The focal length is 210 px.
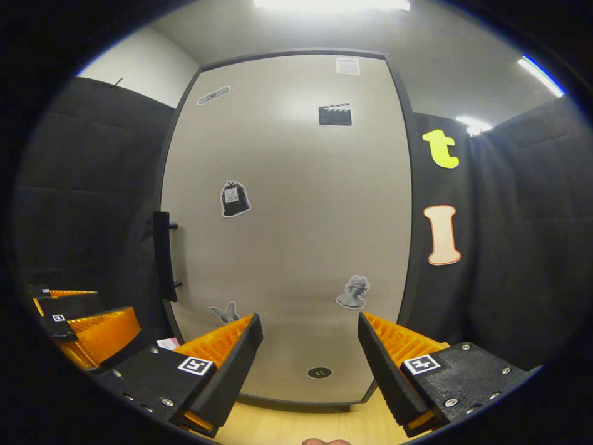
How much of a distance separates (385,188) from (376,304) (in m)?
0.164

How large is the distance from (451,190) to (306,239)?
765 mm

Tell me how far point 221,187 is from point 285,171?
0.090 m

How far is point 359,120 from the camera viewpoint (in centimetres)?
22.0

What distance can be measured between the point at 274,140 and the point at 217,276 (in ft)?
0.725

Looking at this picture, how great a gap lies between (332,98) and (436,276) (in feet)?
2.499

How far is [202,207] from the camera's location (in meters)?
0.256

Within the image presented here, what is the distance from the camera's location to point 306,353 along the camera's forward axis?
0.236 meters

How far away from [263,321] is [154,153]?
119.9cm

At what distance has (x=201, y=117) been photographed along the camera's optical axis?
0.261 m

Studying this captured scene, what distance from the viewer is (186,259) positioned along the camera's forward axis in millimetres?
262

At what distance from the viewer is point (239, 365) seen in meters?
0.090

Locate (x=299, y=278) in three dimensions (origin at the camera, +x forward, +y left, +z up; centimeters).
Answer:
(23.4, -0.3, -7.7)

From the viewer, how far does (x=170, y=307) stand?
0.269m

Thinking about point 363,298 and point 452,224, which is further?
point 452,224

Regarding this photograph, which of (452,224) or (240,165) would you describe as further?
(452,224)

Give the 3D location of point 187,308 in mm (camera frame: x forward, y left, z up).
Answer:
(265, 183, -159)

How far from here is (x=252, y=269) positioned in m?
0.244

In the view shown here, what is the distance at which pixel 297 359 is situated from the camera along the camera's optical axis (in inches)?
9.41

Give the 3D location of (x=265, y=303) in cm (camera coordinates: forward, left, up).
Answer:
(24.2, 4.2, -12.0)
